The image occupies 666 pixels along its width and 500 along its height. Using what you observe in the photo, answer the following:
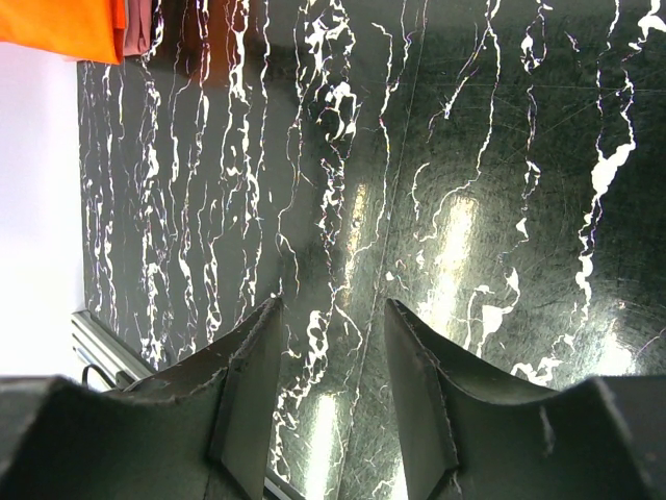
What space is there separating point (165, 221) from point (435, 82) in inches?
14.79

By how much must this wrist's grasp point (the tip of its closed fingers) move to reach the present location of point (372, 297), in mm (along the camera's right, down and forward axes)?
(29, 15, 174)

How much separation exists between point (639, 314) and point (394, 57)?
219 millimetres

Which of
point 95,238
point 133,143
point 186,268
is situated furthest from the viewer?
point 95,238

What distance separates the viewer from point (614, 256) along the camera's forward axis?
218mm

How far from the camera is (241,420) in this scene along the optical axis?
87 millimetres

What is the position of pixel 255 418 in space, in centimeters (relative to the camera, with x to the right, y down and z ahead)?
(-2.0, 4.1, 10.1)

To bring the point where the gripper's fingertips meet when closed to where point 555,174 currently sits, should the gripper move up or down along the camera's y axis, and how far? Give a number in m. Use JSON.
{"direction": "up", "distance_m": 0.065}

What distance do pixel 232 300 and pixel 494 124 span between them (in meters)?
0.313

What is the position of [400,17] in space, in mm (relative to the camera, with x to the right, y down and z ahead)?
(43, -163, 277)

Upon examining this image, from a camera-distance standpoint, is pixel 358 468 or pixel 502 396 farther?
pixel 358 468

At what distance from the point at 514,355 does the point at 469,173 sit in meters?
0.120

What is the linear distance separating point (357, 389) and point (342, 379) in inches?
0.64

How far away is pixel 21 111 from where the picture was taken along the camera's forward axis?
61.6 centimetres

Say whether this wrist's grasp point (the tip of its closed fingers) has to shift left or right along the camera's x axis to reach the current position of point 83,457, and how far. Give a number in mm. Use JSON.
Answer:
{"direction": "left", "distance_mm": 23}

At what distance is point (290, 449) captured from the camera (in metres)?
0.413

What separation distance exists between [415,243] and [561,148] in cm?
10.9

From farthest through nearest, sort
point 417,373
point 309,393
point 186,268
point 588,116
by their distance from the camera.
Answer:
point 186,268 > point 309,393 > point 588,116 > point 417,373

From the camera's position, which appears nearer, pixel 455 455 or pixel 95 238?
pixel 455 455

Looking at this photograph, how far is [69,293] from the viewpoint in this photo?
75.8 cm

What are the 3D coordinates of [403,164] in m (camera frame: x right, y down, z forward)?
(0.047, -0.064, 0.291)

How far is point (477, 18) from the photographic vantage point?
24.6 cm

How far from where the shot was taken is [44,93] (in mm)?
628

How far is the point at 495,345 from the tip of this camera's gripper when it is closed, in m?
0.162

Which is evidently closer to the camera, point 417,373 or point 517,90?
point 417,373

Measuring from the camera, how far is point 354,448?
0.357 metres

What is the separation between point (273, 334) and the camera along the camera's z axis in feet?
0.428
